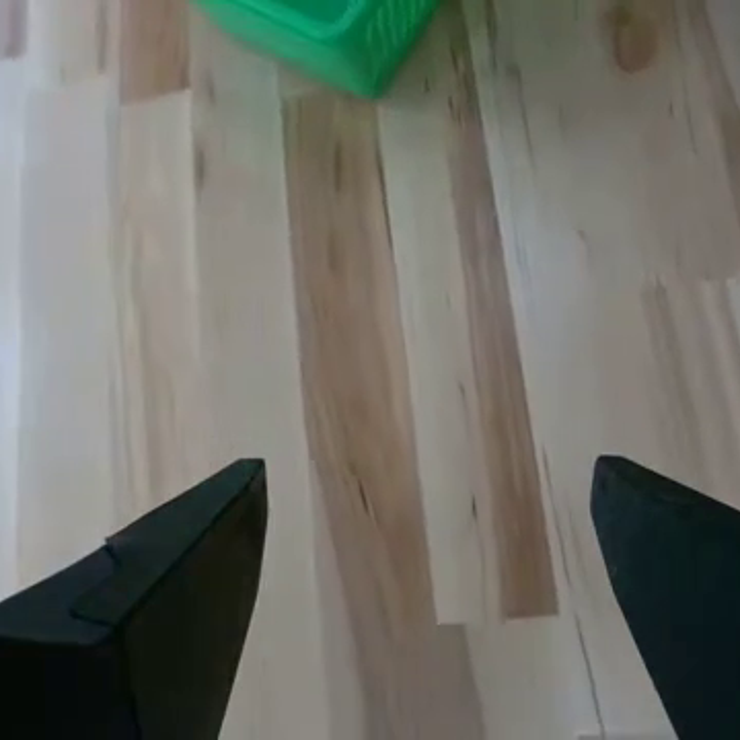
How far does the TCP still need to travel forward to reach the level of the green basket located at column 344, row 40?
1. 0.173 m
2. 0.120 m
1
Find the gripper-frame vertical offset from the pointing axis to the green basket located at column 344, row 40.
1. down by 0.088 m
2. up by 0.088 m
2
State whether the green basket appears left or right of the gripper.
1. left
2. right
1
